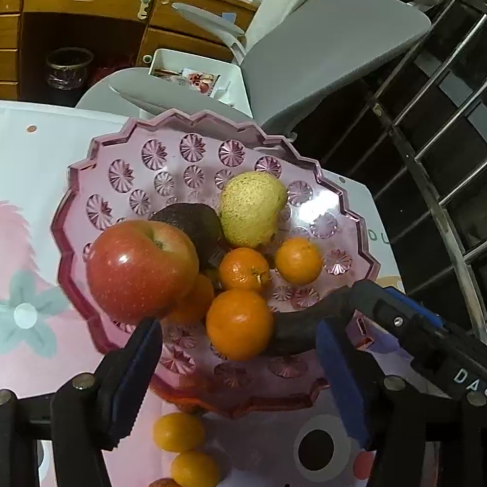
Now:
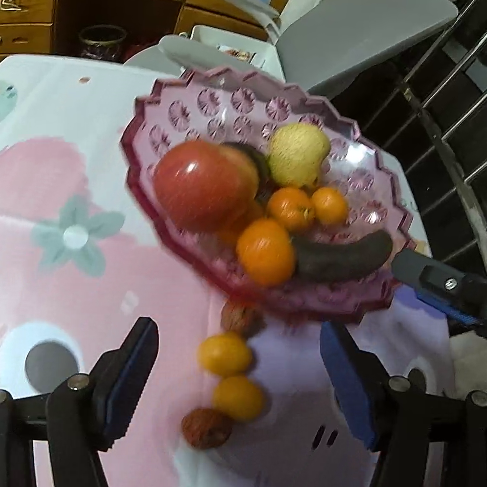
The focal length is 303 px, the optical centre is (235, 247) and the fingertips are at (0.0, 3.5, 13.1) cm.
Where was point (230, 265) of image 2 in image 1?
[175, 350]
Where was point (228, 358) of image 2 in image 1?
[183, 434]
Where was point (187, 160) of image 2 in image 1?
[119, 247]
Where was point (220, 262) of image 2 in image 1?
[165, 347]
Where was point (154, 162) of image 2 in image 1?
[91, 242]
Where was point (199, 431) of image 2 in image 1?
out of view
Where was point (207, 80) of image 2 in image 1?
[151, 129]
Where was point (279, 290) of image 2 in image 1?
[227, 373]
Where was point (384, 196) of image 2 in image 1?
[350, 243]
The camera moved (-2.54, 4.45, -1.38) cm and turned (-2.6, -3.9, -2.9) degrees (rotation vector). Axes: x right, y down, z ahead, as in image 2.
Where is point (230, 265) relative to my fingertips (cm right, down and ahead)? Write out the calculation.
Same point in image 1: (175, 350)
Lens distortion: too large to triangulate
Estimated depth ~ 20.1 cm
Right of the camera = (x - centre x) * depth / focal length = (230 - 235) * 20.1 / 303 = -0.3 cm
Down from the camera = (y - centre y) * depth / focal length = (265 - 247) * 20.1 / 303 = 1.2 cm
Offset = (right, down, depth) - fingertips = (-0.3, 1.2, 20.1) - (0.0, 3.5, 13.1) = (-0.3, -2.3, 7.0) cm
Between the fingers? no
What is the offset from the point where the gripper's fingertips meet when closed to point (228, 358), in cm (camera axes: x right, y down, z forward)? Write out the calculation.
Same point in image 1: (183, 434)
Lens distortion: too large to triangulate
Estimated depth ~ 19.2 cm
Right of the camera ~ -0.5 cm
Down from the camera ~ 7.4 cm
Offset = (right, down, depth) - fingertips = (-0.5, 7.4, 19.2) - (0.0, 3.5, 13.1) = (-0.5, 3.9, 6.1) cm
Between the fingers? no
